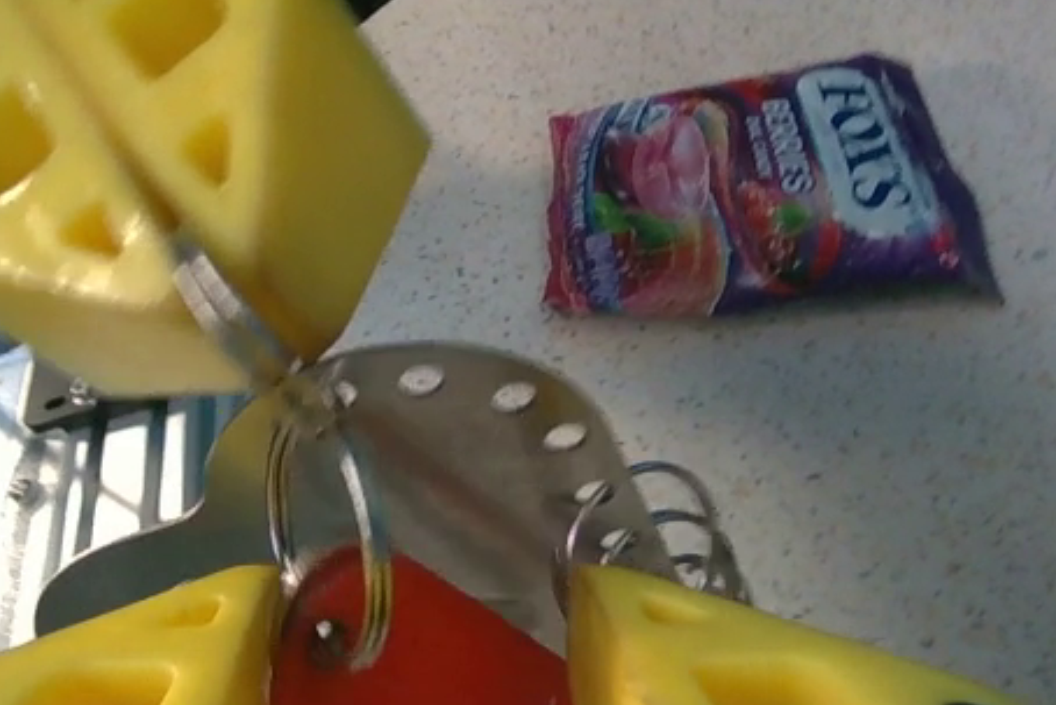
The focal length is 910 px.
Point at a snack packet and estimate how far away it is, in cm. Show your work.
Position in the image: (759, 184)
Opposite edges: (551, 201), (959, 176)
Apparent span = √((959 − 551)² + (201 − 176)²) = 409 px
Physical span ≈ 16.0 cm
Distance from the camera = focal length × physical span ÷ apparent span = 910 × 16.0 ÷ 409 = 35.6 cm
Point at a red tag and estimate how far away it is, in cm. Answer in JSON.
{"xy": [422, 696], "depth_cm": 9.2}
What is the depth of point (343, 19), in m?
0.089
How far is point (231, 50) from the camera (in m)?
0.080
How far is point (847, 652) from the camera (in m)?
0.071
